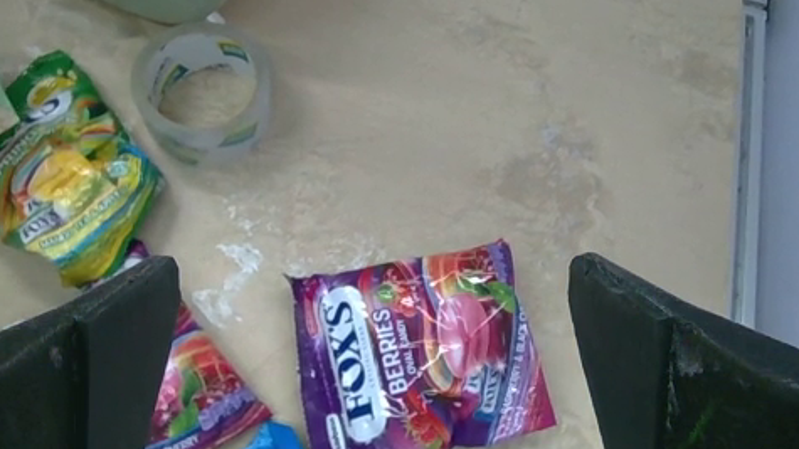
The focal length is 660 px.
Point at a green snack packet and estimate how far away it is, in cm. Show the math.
Pixel: (61, 187)
Edges: (4, 242), (117, 117)
Size in pixels = √((117 - 4)² + (242 - 117)²) = 169 px
Physical size ≈ 10.7 cm
Depth = focal length · physical size / size in pixels = 660 · 10.7 / 169 = 41.8 cm
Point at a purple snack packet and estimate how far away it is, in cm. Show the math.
Pixel: (418, 348)
Edges: (301, 389), (528, 328)
Size in pixels = √((528 - 301)² + (389 - 328)²) = 235 px
Physical size ≈ 14.5 cm
Depth = focal length · physical size / size in pixels = 660 · 14.5 / 235 = 40.7 cm
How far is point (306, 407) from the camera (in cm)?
40.2
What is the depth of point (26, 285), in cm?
43.5
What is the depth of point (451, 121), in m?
0.52
